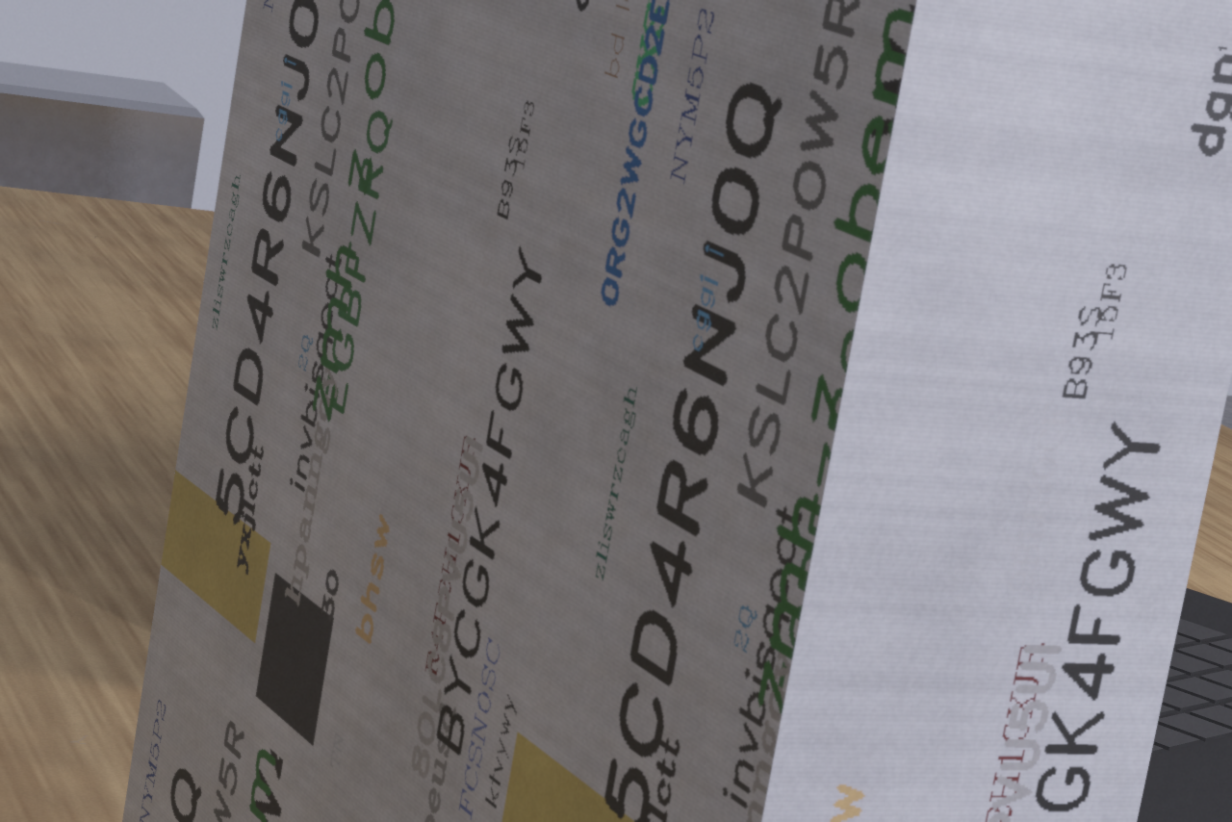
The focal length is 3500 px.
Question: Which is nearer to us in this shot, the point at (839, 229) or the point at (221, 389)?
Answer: the point at (839, 229)

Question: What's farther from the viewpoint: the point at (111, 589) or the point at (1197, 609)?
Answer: the point at (1197, 609)

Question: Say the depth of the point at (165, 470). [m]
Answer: 1.074 m

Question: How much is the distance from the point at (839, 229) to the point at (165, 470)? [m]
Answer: 0.683 m

